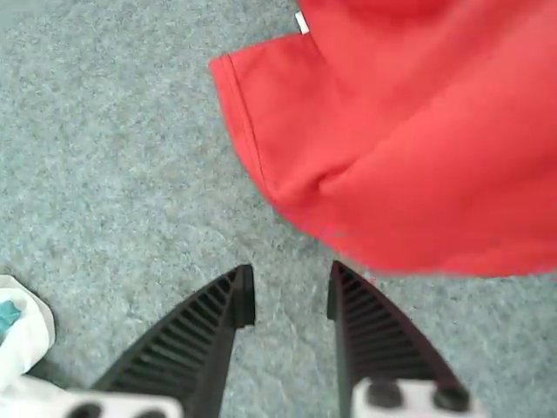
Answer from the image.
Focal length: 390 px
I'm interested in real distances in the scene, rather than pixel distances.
Q: Determine the distance from pixel (68, 19) to pixel (28, 232). No need to be exact.
A: roughly 14 centimeters
Q: From this vantage point, how far off is pixel (270, 377)? No need to be exact.
A: roughly 25 centimeters
Q: Between pixel (13, 292) and pixel (364, 340), which is at greater depth?
A: pixel (13, 292)
Q: Can you tell if pixel (28, 232) is more than 49 centimeters away from the camera? Reply YES or NO.
A: NO
Q: camera to pixel (44, 43) distance pls
No need to be exact.
A: roughly 25 centimeters
